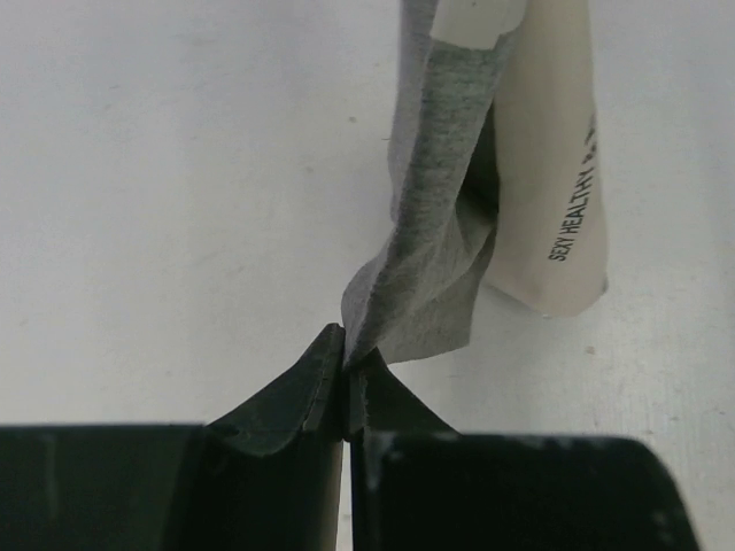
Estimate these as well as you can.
quick check: the spot at pixel (674, 421) or the spot at pixel (54, 59) closer to cam? Reply in plain English.
Measured from the camera, the closer of the spot at pixel (674, 421) and the spot at pixel (54, 59) is the spot at pixel (674, 421).
quick check: the spot at pixel (600, 410) or the spot at pixel (264, 37) closer to cam? Reply in plain English.
Measured from the camera, the closer of the spot at pixel (600, 410) and the spot at pixel (264, 37) is the spot at pixel (600, 410).
quick check: the spot at pixel (28, 217) or the spot at pixel (590, 331) closer to cam? Reply in plain English.
Measured from the camera, the closer of the spot at pixel (28, 217) and the spot at pixel (590, 331) is the spot at pixel (590, 331).
Taking depth into account, what's the distance between the spot at pixel (280, 233) and the spot at pixel (600, 410)? Reply in plain English.
Measured in 3D, the distance from the spot at pixel (280, 233) to the spot at pixel (600, 410) is 9.4 inches.
